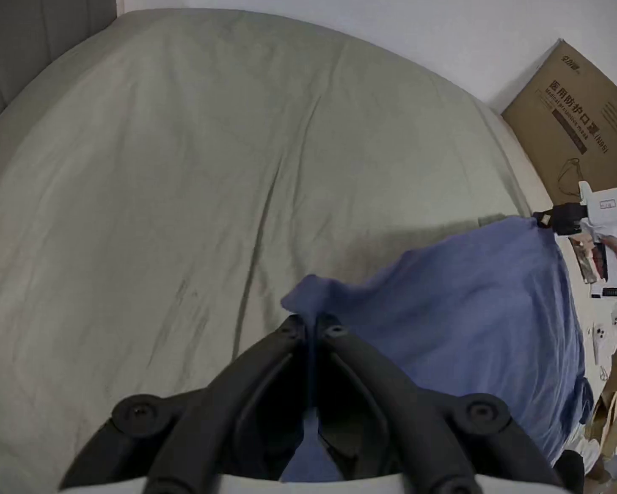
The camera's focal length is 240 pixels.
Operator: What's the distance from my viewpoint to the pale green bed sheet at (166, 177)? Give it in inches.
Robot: 7.5 inches
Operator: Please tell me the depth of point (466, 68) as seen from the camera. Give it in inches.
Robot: 22.7 inches
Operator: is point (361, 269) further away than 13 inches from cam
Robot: nope
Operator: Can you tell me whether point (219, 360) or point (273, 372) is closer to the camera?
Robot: point (273, 372)
